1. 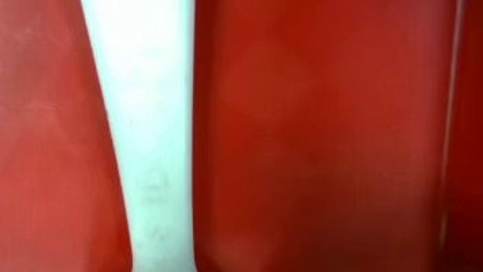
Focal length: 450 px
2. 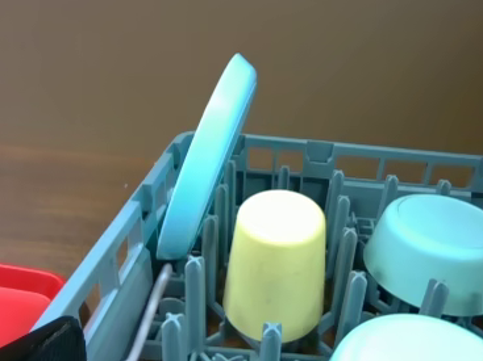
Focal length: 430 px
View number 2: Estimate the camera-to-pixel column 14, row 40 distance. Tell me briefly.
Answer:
Maybe 60.3 cm.
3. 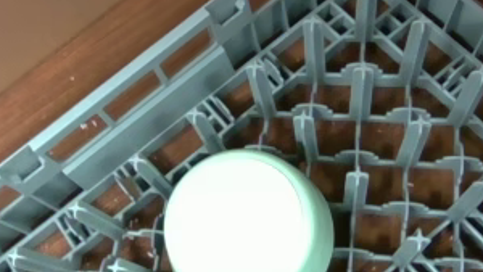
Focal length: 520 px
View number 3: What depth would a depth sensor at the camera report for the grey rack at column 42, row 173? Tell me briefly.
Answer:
Roughly 39.0 cm.
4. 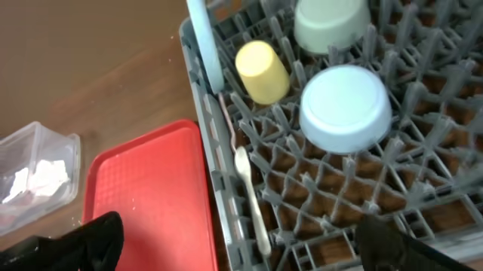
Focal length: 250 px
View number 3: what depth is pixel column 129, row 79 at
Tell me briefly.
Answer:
It's about 37.9 cm away.
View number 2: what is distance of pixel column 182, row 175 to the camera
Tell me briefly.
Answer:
Pixel column 182, row 175 sits about 28.8 cm away.
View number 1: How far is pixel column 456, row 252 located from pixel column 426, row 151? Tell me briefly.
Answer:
Close to 2.1 cm.
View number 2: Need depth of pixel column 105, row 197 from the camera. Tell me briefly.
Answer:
Around 53.5 cm.
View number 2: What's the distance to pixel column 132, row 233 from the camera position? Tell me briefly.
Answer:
Around 32.3 cm.
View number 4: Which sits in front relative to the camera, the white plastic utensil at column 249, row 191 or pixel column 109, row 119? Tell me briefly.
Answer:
Looks like the white plastic utensil at column 249, row 191.
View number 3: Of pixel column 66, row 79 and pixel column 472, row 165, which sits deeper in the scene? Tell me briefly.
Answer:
Pixel column 66, row 79 is further.
